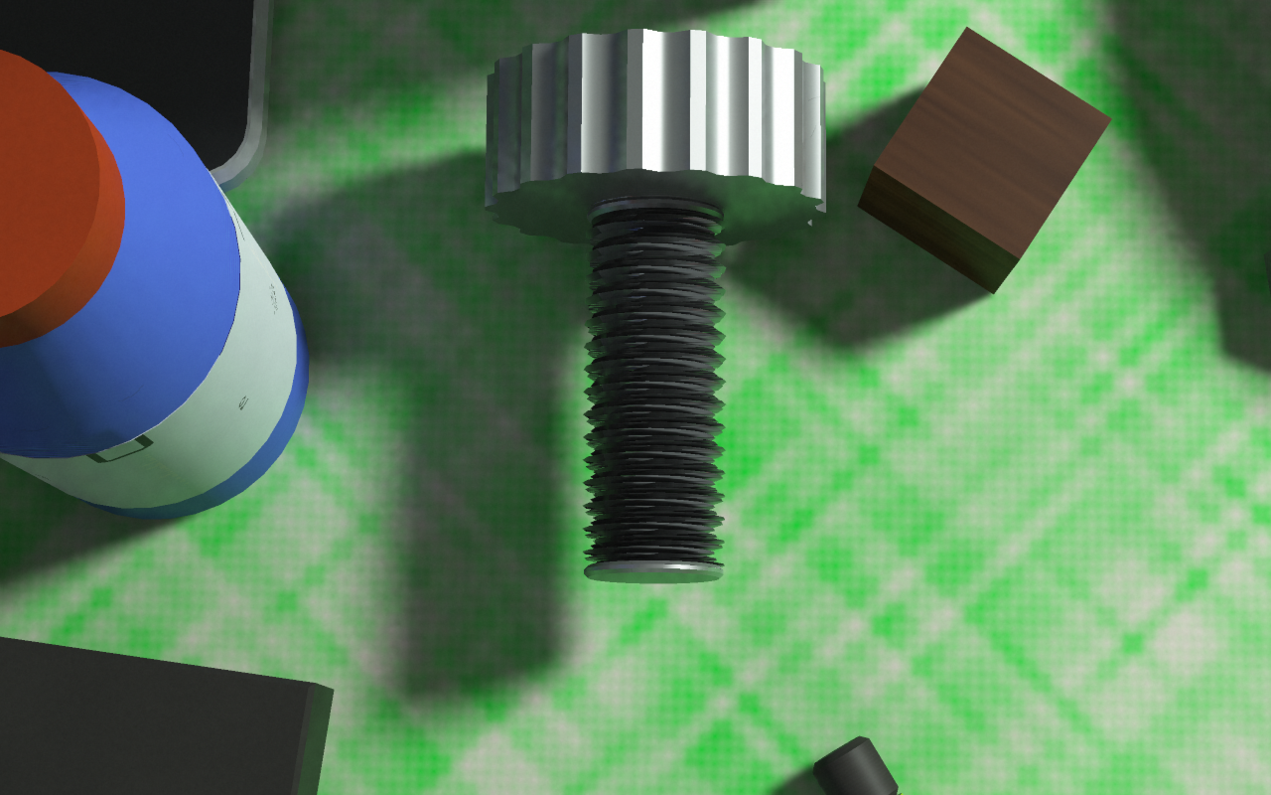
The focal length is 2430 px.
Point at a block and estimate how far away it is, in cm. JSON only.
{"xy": [981, 160], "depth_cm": 34.2}
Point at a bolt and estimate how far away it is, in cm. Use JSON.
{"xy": [651, 217], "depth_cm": 33.3}
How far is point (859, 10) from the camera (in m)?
0.371
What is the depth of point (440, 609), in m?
0.356
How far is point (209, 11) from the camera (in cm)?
36.2
